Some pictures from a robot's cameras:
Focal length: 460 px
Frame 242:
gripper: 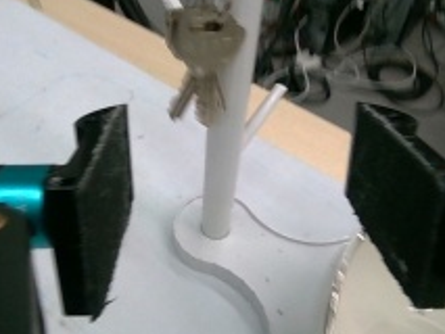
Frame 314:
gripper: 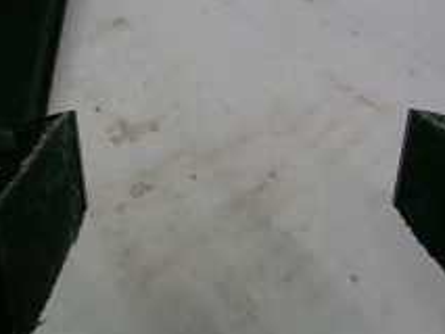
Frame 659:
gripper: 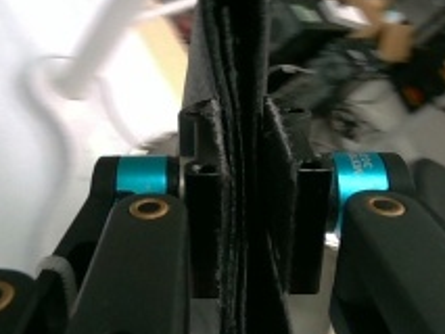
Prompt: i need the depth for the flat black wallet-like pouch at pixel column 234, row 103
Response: roughly 0.100 m

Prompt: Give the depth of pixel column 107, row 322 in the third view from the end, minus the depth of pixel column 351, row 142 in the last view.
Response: -1.701 m

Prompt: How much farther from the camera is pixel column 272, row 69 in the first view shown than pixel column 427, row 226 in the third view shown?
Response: 1.485 m

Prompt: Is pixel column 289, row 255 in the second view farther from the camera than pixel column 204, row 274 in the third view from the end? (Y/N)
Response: N

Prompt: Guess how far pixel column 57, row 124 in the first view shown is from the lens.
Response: roughly 0.385 m

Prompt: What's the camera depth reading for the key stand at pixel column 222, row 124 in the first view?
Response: roughly 0.230 m

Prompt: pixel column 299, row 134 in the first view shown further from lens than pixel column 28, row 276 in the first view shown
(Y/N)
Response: Y

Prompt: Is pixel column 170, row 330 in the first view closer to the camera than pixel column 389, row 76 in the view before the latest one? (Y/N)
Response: N

